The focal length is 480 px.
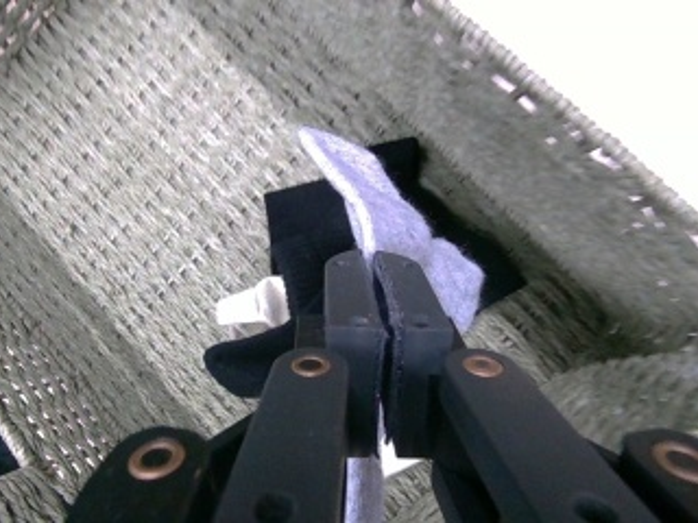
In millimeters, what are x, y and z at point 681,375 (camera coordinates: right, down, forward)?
(112, 39, 164)

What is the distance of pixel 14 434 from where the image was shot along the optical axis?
21.5 centimetres

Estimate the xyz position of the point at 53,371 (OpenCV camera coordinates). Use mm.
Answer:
(-174, 65, 269)

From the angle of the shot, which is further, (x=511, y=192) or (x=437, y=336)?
(x=511, y=192)

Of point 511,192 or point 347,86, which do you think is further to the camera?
point 347,86

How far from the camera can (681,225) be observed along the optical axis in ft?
0.483

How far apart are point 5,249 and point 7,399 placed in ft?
0.369

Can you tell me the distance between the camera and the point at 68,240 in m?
0.288

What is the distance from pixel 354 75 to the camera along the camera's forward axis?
277 mm

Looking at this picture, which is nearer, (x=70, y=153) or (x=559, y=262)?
(x=559, y=262)

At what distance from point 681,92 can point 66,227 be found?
36.3cm

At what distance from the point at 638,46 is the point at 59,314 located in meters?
0.370

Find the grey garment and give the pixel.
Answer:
(378, 214)

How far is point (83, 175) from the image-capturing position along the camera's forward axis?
290 mm

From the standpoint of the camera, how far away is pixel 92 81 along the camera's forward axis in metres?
0.293

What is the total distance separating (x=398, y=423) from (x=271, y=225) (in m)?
0.192

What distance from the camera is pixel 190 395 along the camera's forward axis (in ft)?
0.898

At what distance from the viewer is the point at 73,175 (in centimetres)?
29.1
